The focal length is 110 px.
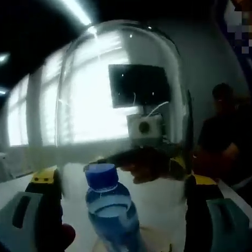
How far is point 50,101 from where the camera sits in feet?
4.96

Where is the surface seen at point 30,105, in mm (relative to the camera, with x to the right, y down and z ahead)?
(-1870, -397, 1631)

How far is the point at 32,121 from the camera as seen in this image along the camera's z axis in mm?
1622

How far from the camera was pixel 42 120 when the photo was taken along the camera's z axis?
155.3 centimetres

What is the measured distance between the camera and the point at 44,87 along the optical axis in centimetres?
154.5

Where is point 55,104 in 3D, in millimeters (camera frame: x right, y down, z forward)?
(-1090, -323, 1489)

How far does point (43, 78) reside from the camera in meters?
1.55

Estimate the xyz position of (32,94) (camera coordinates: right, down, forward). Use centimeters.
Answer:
(-184.8, -61.1, 162.1)

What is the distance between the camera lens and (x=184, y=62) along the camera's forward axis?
3.249 feet

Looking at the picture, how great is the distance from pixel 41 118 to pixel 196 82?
2.28m

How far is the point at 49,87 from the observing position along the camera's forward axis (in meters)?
1.52

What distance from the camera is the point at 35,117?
1.60 meters
